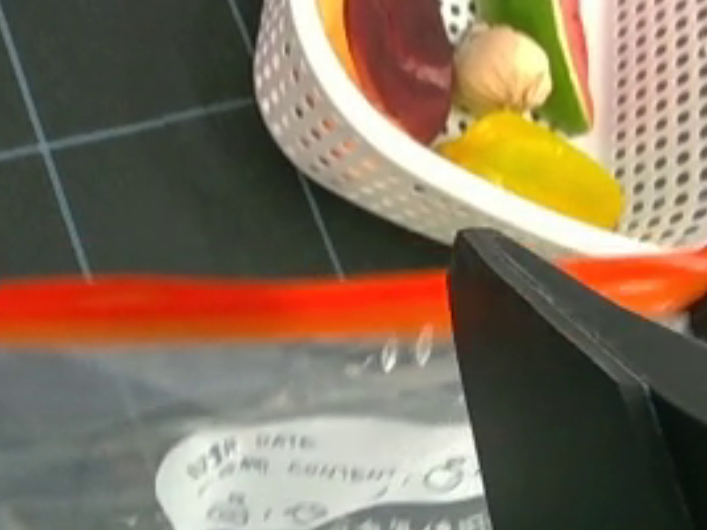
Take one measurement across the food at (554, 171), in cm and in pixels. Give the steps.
Physical span ≈ 7.7 cm
Edge pixels: (468, 131), (621, 203)
Span in the image = sqrt((621 - 468)^2 + (203 - 131)^2) = 169 px
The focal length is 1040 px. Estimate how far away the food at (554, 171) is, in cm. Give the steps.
Distance from the camera = focal length * physical span / span in the image = 1040 * 7.7 / 169 = 47.4 cm
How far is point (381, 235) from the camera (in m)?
0.46
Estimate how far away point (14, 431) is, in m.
0.35
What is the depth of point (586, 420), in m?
0.09
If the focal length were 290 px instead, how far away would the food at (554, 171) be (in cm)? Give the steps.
Distance from the camera = focal length * physical span / span in the image = 290 * 7.7 / 169 = 13.2 cm
